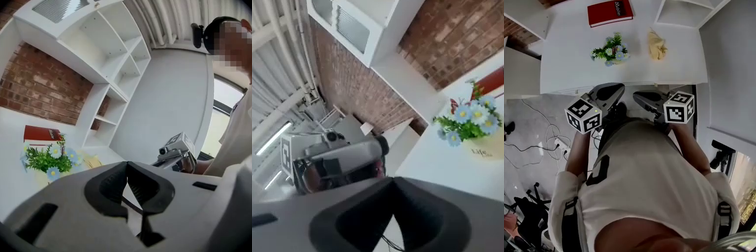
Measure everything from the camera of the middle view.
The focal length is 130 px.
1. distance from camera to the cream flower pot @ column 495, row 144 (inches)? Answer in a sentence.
The range from the camera to the cream flower pot @ column 495, row 144 is 8.6 in.
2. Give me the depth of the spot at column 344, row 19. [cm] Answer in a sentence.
In this image, the depth of the spot at column 344, row 19 is roughly 57.5 cm.
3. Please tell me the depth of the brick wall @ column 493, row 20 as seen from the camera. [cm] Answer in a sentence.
The estimated depth of the brick wall @ column 493, row 20 from the camera is 34.7 cm.
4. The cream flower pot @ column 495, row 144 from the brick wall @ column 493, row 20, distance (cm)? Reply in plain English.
Straight-line distance, the cream flower pot @ column 495, row 144 to the brick wall @ column 493, row 20: 59.6 cm.
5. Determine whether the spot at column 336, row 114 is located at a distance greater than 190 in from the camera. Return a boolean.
false
